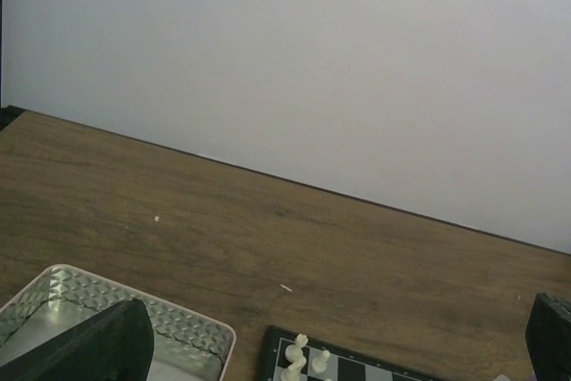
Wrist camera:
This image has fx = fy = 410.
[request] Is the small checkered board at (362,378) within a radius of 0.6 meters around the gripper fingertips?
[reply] Yes.
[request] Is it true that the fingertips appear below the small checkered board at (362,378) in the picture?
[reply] No.
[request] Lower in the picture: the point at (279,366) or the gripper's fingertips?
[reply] The point at (279,366).
